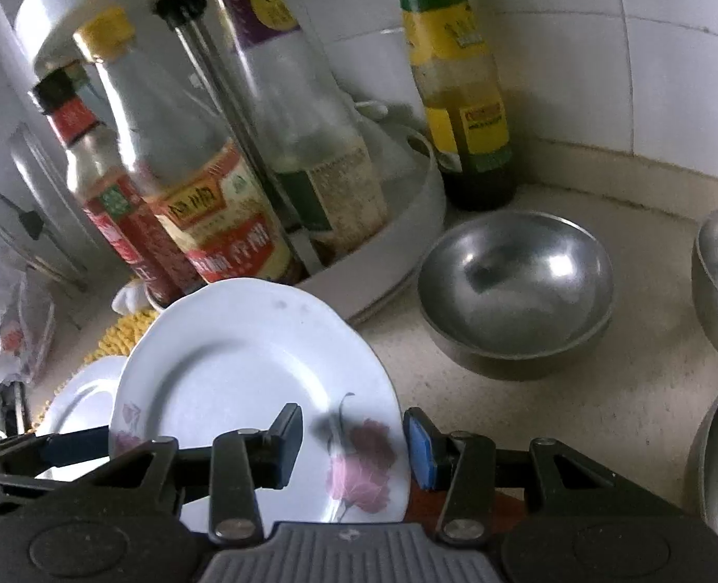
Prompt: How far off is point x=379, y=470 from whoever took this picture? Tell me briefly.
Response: The camera is 12 cm from point x=379, y=470.

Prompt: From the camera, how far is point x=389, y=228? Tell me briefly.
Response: Approximately 25 cm.

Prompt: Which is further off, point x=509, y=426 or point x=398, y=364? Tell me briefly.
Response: Farther: point x=398, y=364

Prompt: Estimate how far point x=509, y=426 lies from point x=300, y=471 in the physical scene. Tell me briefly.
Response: Best guess: 12 cm.

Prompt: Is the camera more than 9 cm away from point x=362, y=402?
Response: Yes

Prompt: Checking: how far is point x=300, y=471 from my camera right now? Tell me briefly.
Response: It's roughly 14 cm from the lens.

